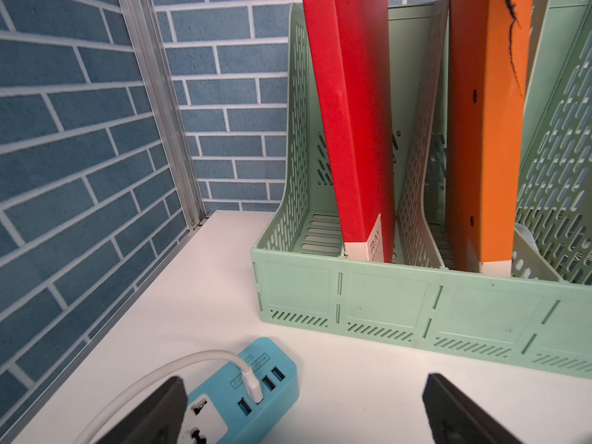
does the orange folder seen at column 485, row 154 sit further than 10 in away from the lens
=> No.
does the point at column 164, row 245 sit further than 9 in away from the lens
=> Yes.
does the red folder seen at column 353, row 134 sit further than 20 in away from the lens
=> No.
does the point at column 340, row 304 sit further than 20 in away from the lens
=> No.
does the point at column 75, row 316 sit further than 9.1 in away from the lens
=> Yes.
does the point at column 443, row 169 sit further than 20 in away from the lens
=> No.
